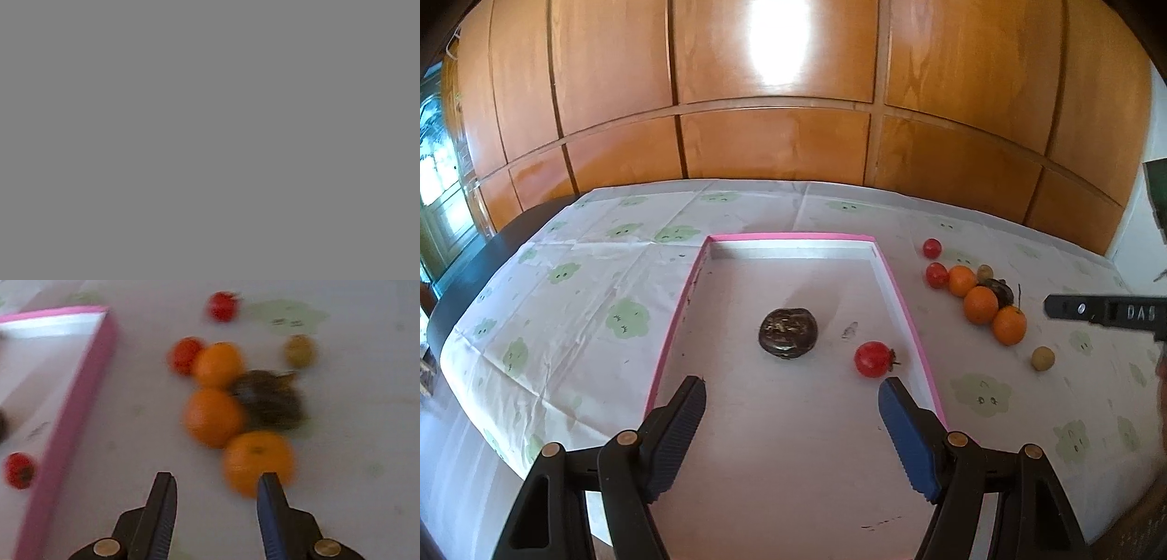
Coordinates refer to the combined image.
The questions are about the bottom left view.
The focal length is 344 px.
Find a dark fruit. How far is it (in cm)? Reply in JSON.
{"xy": [271, 401], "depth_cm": 20.3}
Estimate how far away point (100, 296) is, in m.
0.344
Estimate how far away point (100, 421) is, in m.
0.254
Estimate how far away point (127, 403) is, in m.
0.260
